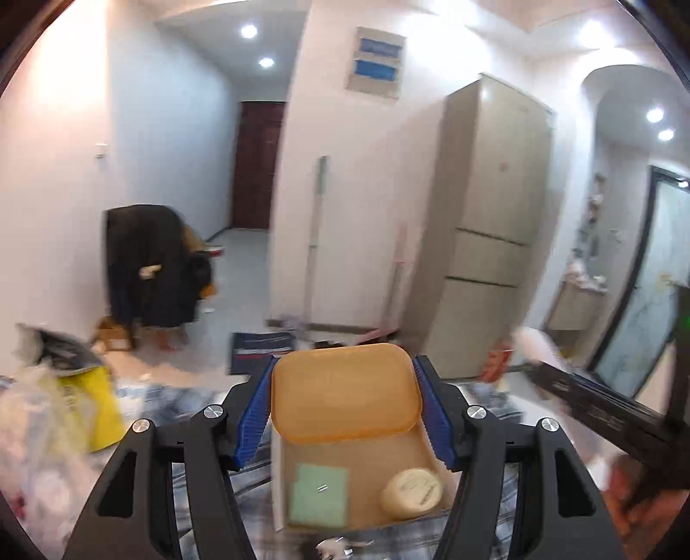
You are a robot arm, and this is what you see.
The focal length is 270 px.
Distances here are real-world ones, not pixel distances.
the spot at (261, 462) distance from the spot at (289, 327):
60 inches
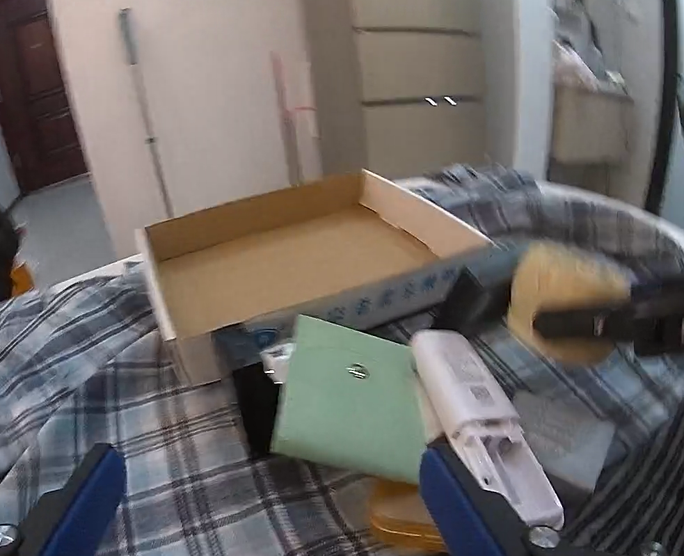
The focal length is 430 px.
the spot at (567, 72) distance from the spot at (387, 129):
41 inches
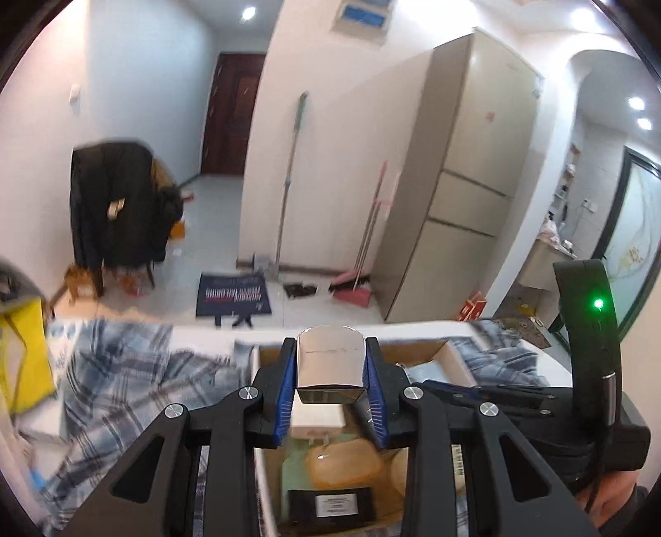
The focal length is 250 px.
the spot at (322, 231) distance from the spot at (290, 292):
17 inches
